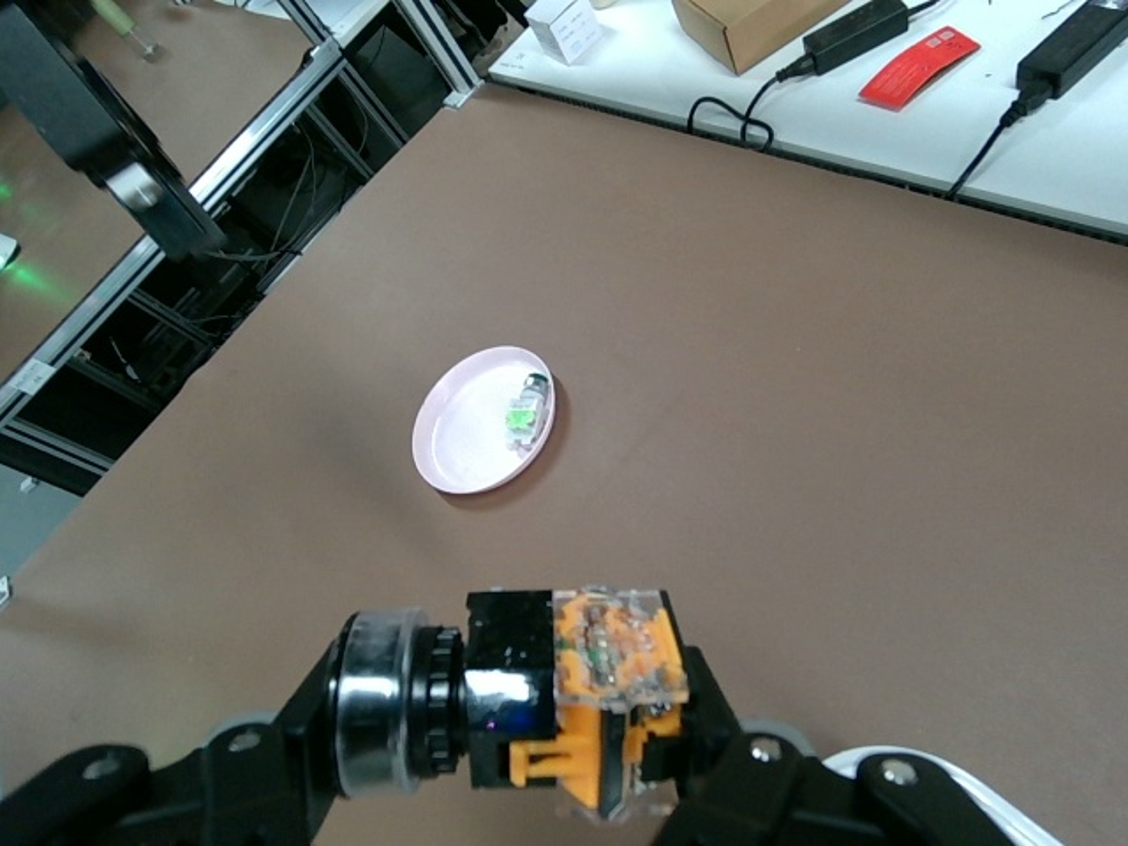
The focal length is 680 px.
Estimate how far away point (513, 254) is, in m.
0.90
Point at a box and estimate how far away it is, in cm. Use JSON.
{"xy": [737, 34], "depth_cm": 83.3}
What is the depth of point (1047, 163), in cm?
61.9
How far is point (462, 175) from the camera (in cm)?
105.5
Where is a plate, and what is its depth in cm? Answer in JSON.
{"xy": [464, 457], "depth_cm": 75.5}
